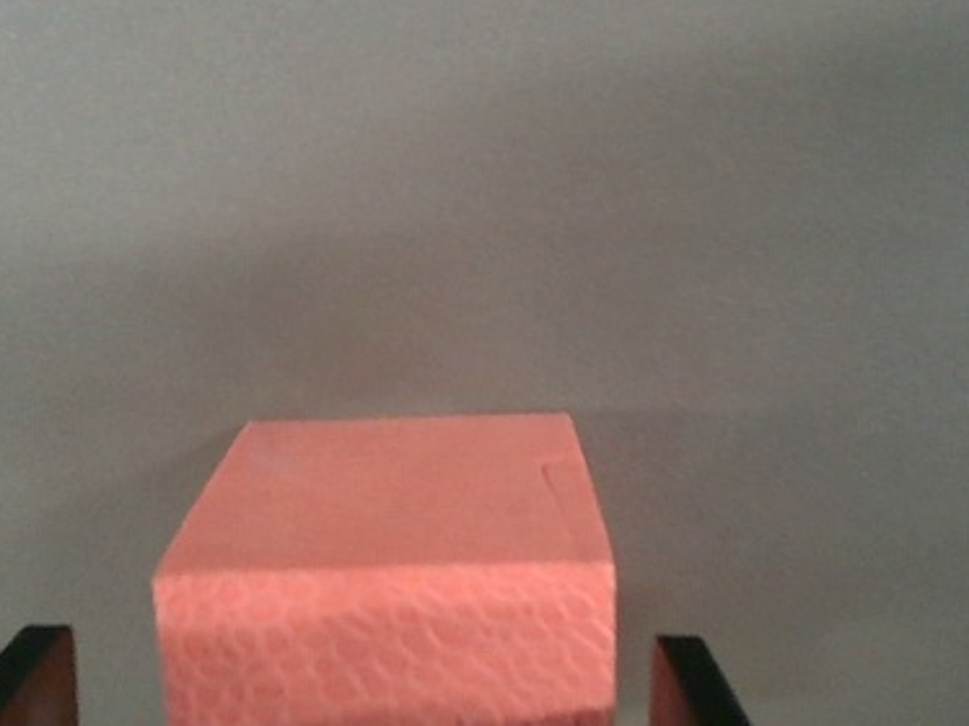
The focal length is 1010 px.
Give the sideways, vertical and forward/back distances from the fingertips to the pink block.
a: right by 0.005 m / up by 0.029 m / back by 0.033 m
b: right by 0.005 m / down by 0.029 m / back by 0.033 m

a

